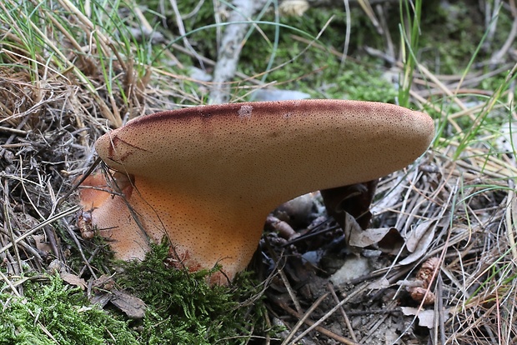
Find the depth of the mushroom.
Answer:
about 0.312 meters
Relative to the camera, is the spot at (494, 232) farther off than the spot at (120, 146)?
Answer:
yes
Find the distance between the spot at (120, 146) and the mushroom at (239, 170).
Answer:
about 0.048 meters
Find the depth of the spot at (187, 210).
Answer:
about 0.335 meters
What's the camera depth reading for the spot at (85, 285)?
Answer:
about 0.316 meters
Estimate, in the real 3D scene, the distance from the spot at (85, 285) to the spot at (187, 210).
Answer:
about 0.053 meters
